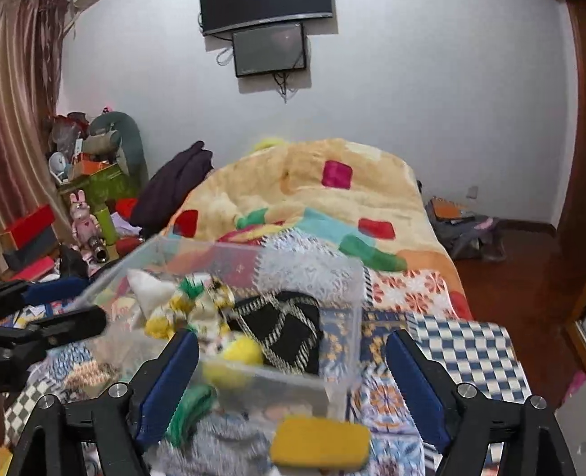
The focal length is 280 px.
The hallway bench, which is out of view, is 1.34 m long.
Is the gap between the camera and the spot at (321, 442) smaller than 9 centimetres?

no

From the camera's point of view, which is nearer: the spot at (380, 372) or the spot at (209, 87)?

the spot at (380, 372)

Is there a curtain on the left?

Yes, there is.

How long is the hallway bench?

1.34 m.

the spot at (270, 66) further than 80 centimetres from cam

yes

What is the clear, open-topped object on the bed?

A plastic storage bin.

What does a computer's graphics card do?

It processes and renders images for display on a screen.

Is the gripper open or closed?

The gripper is open.

